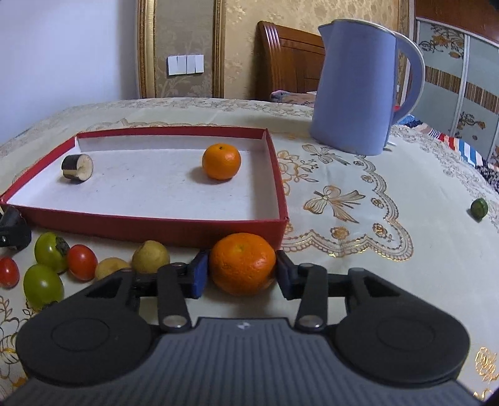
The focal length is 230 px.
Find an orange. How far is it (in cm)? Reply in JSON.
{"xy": [241, 259], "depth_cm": 12.0}
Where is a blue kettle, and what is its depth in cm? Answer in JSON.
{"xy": [354, 117], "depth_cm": 33.0}
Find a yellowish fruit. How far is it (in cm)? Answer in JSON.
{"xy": [151, 255], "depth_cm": 14.0}
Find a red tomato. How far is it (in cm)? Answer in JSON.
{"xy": [82, 259], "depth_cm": 13.3}
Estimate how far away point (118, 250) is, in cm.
16.7
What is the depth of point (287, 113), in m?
0.52
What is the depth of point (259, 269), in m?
0.12
